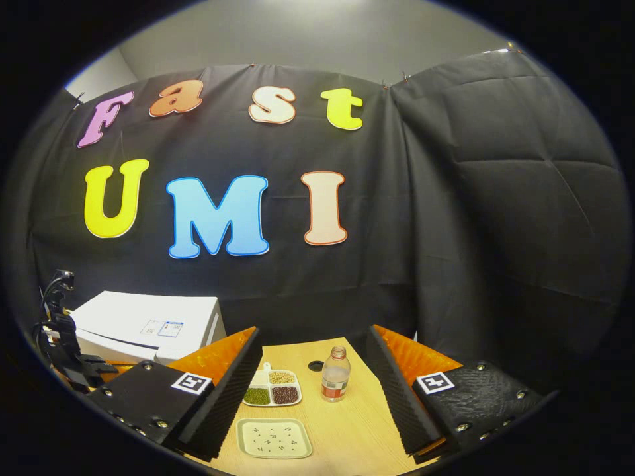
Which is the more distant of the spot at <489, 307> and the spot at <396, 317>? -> The spot at <396, 317>
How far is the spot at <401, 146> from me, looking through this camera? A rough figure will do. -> ~30 in
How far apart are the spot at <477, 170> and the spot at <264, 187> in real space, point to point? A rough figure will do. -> ~28 in
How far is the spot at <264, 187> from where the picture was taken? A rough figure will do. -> ~27 in
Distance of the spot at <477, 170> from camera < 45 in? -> Yes
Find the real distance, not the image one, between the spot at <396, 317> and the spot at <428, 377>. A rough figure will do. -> ~33 in
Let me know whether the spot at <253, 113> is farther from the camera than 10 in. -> Yes
